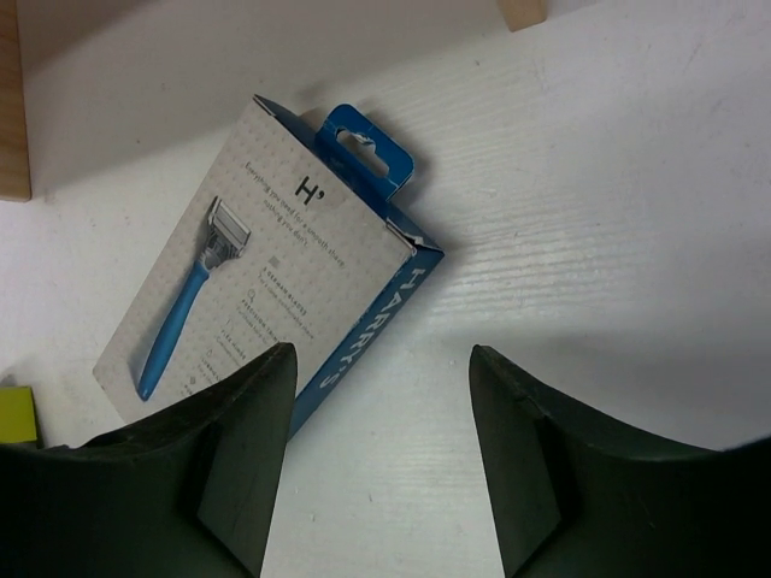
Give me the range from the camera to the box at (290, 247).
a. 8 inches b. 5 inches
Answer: a
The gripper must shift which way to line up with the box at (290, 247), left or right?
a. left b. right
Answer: a
